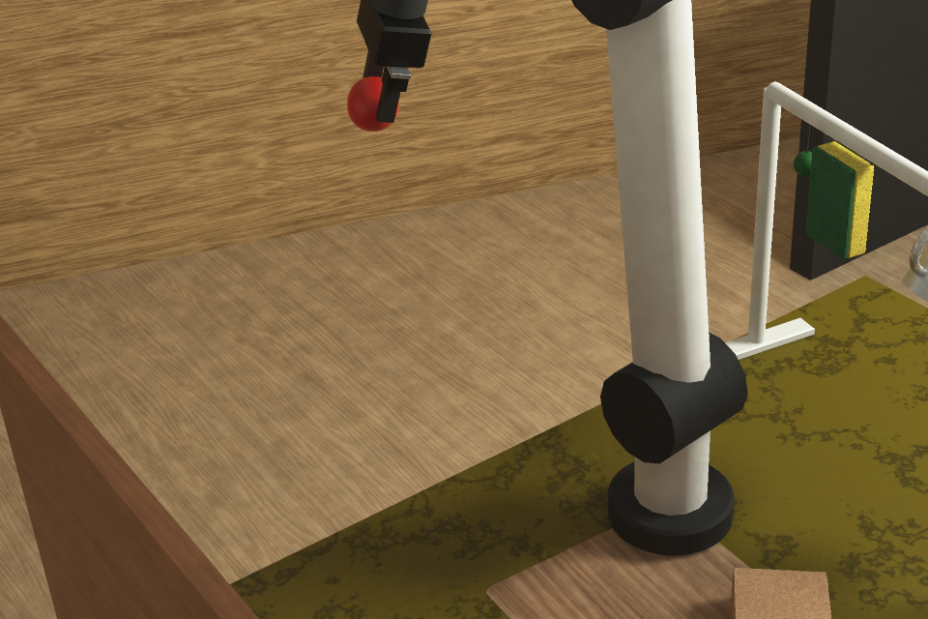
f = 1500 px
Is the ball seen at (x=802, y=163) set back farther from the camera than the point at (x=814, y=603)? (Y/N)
Y

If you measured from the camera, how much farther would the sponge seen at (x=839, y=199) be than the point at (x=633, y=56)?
I'd say 0.26 m.

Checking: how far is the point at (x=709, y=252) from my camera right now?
Approximately 3.57 m.

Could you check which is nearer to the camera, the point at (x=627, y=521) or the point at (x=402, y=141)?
The nearer one is the point at (x=627, y=521).

